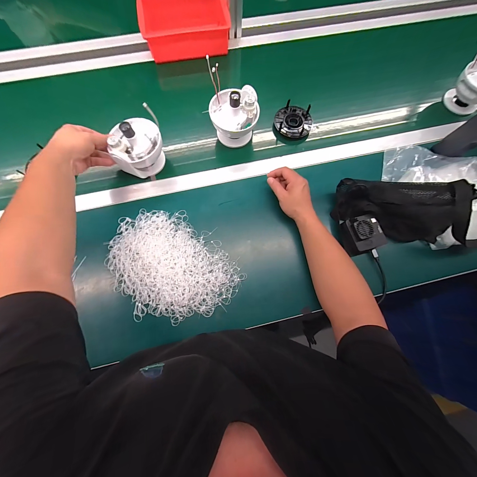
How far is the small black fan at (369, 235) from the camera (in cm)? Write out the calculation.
Opposite edges: (359, 216), (373, 249)
Real span ≈ 8.0 cm
Apparent span = √((373 - 359)² + (249 - 216)²) = 36 px
Focal length ≈ 200 px
Depth = focal length × real span / apparent span = 200 × 8.0 / 36 = 44.4 cm
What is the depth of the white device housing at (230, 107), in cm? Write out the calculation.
Opposite edges: (207, 55), (243, 146)
Real span ≈ 24.3 cm
Apparent span = √((243 - 207)² + (146 - 55)²) = 98 px
Depth = focal length × real span / apparent span = 200 × 24.3 / 98 = 49.6 cm
